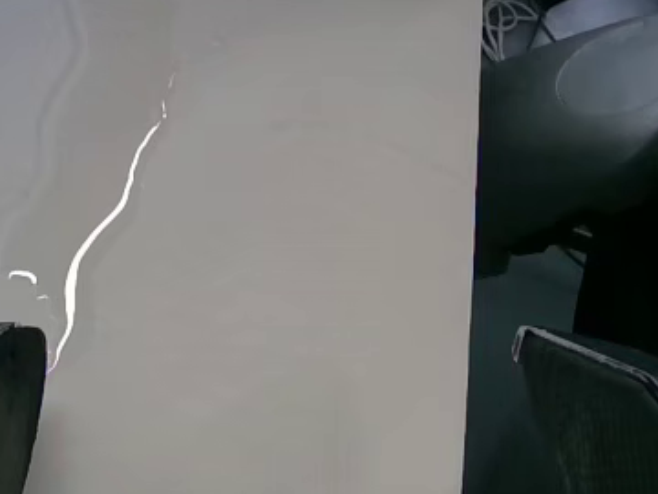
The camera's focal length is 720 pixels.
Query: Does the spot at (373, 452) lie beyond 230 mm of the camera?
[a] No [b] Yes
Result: a
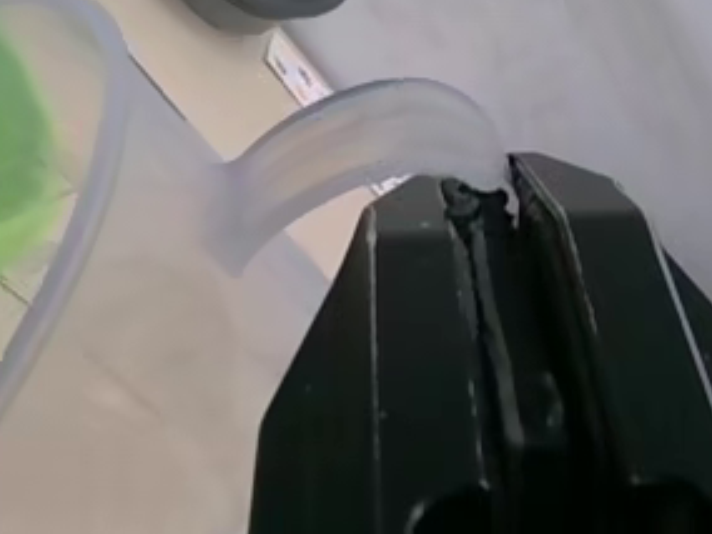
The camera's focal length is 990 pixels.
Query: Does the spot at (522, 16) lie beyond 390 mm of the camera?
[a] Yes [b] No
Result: a
